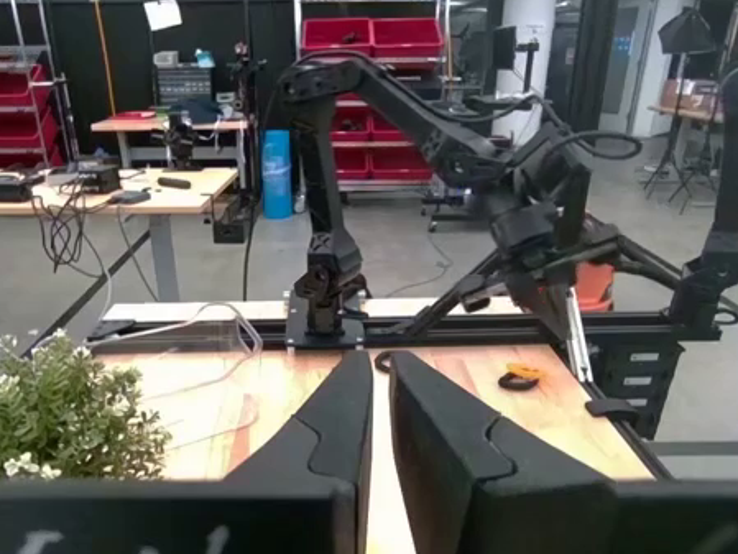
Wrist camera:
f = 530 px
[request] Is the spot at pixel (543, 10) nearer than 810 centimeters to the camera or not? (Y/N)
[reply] Y
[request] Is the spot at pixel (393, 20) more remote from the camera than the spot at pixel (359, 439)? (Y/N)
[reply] Y
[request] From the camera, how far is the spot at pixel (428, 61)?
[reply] 441 centimeters
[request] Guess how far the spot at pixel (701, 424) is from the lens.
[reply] 207 centimeters
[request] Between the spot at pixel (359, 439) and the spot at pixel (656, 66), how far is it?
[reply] 585 centimeters
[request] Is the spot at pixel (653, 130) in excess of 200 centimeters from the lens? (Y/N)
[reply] Y
